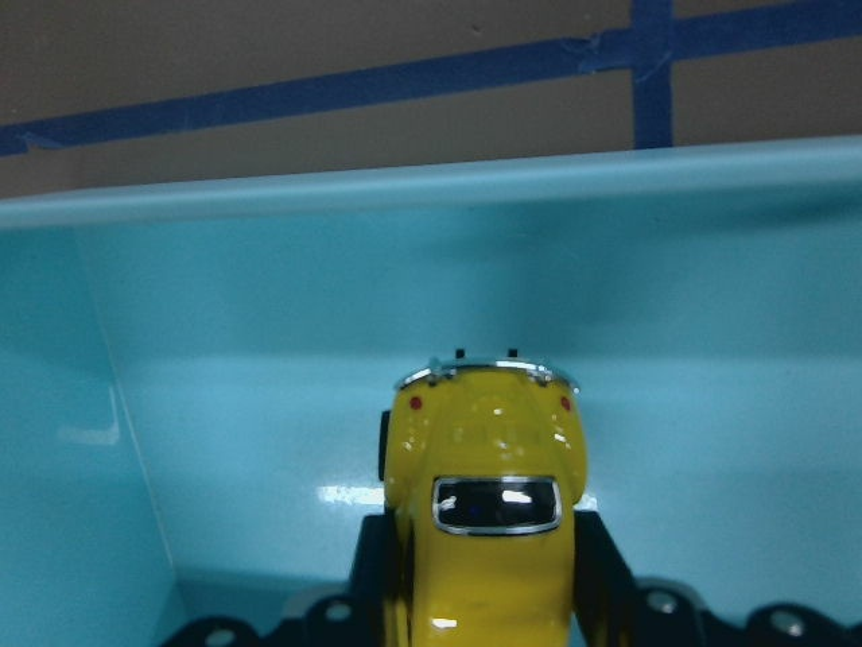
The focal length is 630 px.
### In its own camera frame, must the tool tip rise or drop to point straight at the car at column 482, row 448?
Up.

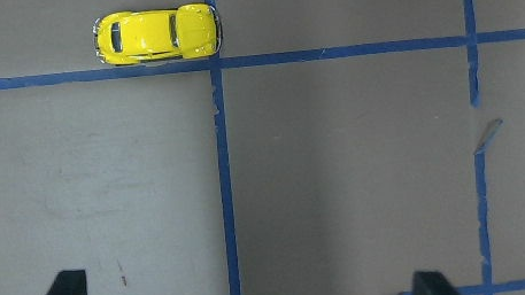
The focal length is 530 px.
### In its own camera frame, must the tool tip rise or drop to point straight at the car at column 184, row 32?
Up.

